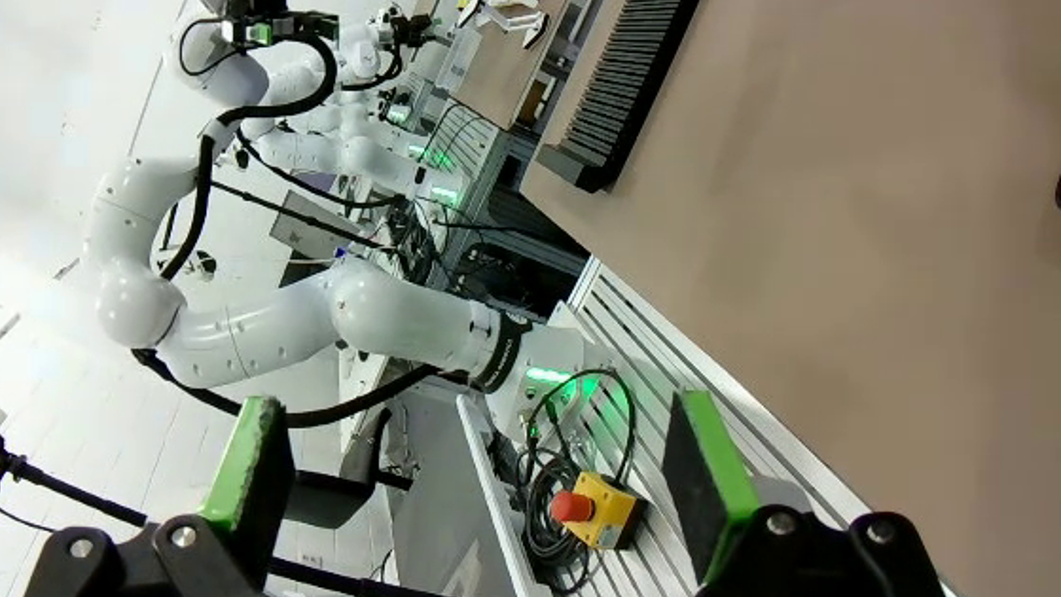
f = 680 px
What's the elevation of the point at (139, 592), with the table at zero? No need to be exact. Approx. 38 cm.
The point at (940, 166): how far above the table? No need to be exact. Approx. 0 cm.
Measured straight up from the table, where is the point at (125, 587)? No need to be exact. Approx. 38 cm.
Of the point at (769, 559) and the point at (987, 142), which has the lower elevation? The point at (987, 142).
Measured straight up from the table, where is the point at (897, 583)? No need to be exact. Approx. 28 cm.
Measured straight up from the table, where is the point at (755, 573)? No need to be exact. Approx. 30 cm.
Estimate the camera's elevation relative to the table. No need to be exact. Approx. 38 cm.
